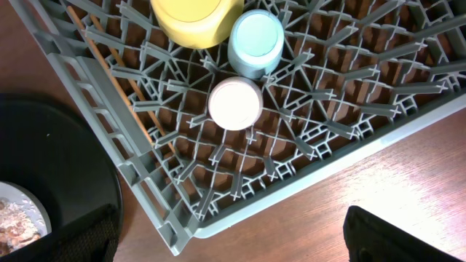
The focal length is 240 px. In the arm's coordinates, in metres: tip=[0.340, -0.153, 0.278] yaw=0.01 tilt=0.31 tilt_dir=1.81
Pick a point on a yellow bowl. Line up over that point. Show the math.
Yellow bowl: at (196, 22)
Spot straight below the gripper: (244, 132)
Offset right in the picture: about -0.055 m
Offset up in the picture: about 0.137 m
Picture right, in the arm's axes = (cos(yaw), sin(yaw)) = (cos(0.01), sin(0.01)) = (1.000, 0.010)
Picture up, in the arm's axes = (-sin(yaw), cos(yaw)) = (-0.010, 1.000)
Move = offset right * picture right + offset up * picture up = -0.055 * (1.000, 0.010) + 0.137 * (-0.010, 1.000) = (-0.056, 0.136) m
New position = tip + move = (0.340, -0.153) + (-0.056, 0.136) = (0.284, -0.017) m
Distance to move = sqrt((-0.056)^2 + 0.136^2) = 0.147 m
Lined up before the move (within 0.02 m)? 0.147 >= 0.02, so no
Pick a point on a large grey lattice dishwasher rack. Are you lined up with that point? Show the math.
Large grey lattice dishwasher rack: at (330, 120)
Spot straight below the gripper: (244, 132)
Offset right in the picture: about 0.129 m
Offset up in the picture: about 0.018 m
Picture right, in the arm's axes = (cos(yaw), sin(yaw)) = (cos(0.01), sin(0.01)) = (1.000, 0.010)
Picture up, in the arm's axes = (-sin(yaw), cos(yaw)) = (-0.010, 1.000)
Move = offset right * picture right + offset up * picture up = 0.129 * (1.000, 0.010) + 0.018 * (-0.010, 1.000) = (0.129, 0.019) m
New position = tip + move = (0.340, -0.153) + (0.129, 0.019) = (0.469, -0.134) m
Distance to move = sqrt(0.129^2 + 0.019^2) = 0.130 m
Lined up (within 0.02 m)? 0.130 >= 0.02, so no
